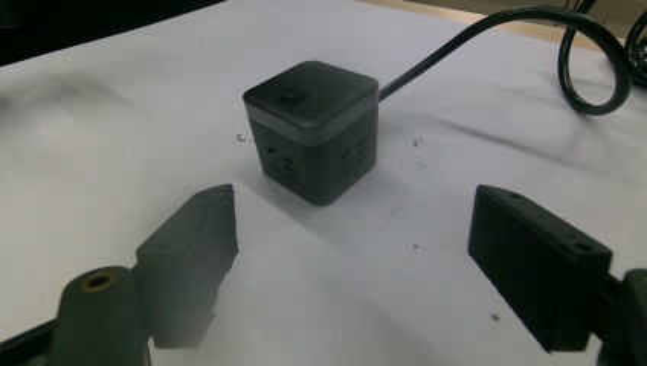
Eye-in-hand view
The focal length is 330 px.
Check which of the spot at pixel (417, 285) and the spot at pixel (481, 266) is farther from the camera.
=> The spot at pixel (417, 285) is deeper.
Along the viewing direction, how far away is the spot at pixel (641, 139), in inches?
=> 8.3 inches.
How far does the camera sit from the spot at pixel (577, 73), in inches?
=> Maybe 11.0 inches.
